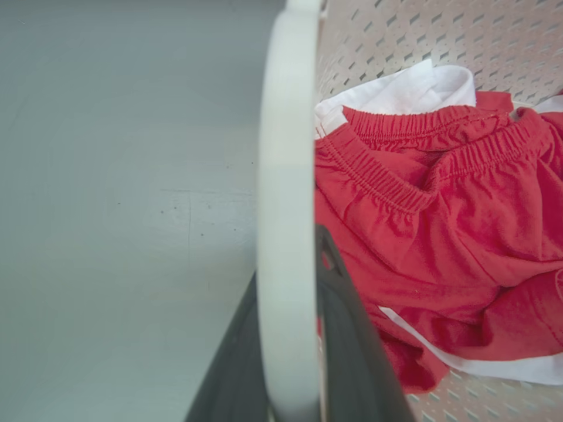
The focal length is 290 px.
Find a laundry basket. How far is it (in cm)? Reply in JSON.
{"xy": [510, 35], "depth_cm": 15.7}
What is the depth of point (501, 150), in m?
0.15
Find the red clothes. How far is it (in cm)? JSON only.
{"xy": [469, 234], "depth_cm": 16.0}
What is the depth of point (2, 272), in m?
0.19
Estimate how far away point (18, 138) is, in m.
0.19
